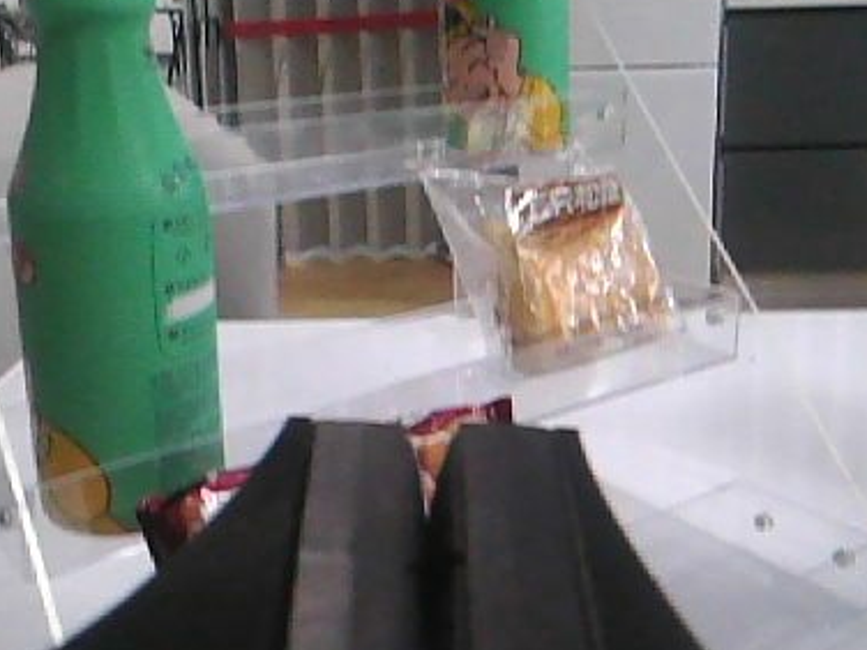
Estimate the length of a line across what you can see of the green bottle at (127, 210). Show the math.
Real size: about 6.3 cm
Opposite edges: (10, 223), (205, 203)
Size in the image = sqrt((205 - 10)^2 + (223 - 203)^2) = 196 px
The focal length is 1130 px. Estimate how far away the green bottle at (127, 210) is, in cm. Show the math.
Distance = focal length * real size / size in the image = 1130 * 6.3 / 196 = 36.3 cm
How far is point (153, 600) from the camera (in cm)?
8.1
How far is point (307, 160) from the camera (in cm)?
48.5
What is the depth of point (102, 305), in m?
0.369
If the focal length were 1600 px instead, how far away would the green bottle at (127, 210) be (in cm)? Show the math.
Distance = focal length * real size / size in the image = 1600 * 6.3 / 196 = 51.4 cm
